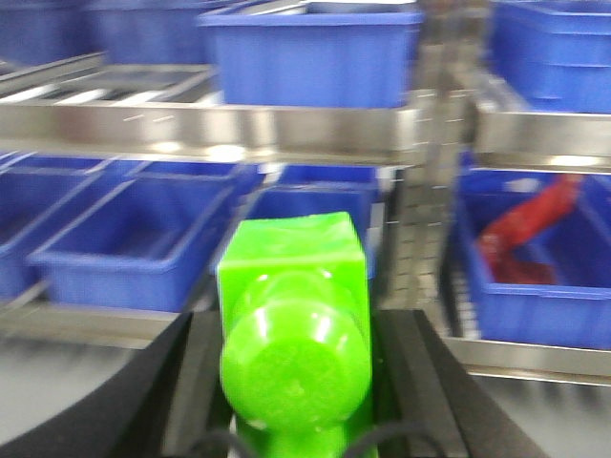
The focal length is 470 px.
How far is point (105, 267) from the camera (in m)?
1.056
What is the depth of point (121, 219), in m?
1.272
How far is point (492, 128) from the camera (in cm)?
81.8
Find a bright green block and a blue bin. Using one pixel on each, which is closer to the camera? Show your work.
Bright green block: pixel (296, 360), depth ≈ 9.2 cm
Blue bin: pixel (327, 56), depth ≈ 80.8 cm
Comparison: 9.2 < 80.8
Closer: bright green block
